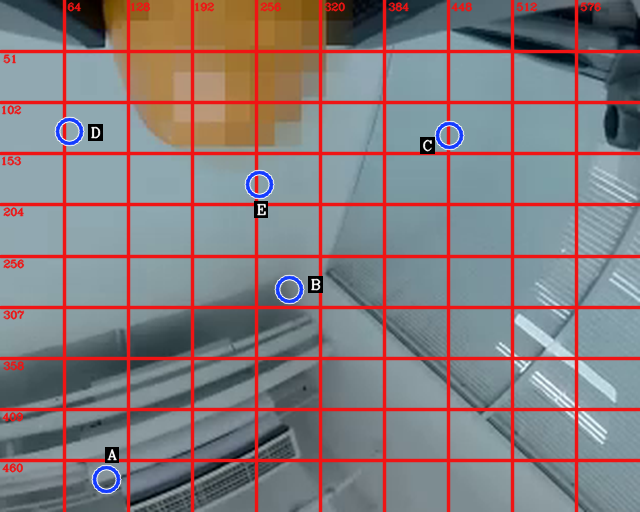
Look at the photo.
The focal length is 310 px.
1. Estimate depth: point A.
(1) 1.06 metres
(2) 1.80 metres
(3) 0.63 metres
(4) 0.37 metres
(1) 1.06 metres
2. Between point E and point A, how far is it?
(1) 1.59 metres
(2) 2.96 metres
(1) 1.59 metres
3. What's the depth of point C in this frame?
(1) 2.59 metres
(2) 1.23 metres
(2) 1.23 metres
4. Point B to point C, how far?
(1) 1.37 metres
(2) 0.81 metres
(1) 1.37 metres
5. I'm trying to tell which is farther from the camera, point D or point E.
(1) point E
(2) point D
(1) point E
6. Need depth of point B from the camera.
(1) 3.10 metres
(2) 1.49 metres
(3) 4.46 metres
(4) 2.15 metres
(4) 2.15 metres
